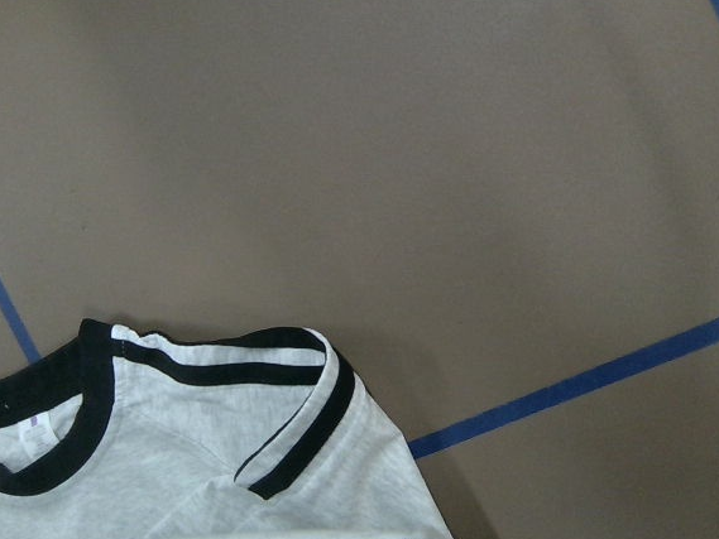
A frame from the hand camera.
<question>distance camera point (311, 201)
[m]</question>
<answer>It's roughly 0.289 metres from the lens.</answer>
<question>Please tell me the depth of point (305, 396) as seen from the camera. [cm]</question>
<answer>I'd say 29.6 centimetres.</answer>
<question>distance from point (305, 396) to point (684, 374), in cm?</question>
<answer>About 17.6 centimetres apart.</answer>
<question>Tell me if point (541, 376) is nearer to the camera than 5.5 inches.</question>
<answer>No.</answer>
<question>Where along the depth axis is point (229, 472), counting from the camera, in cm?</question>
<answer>Depth: 31.9 centimetres.</answer>
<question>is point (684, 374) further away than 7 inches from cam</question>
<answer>Yes.</answer>
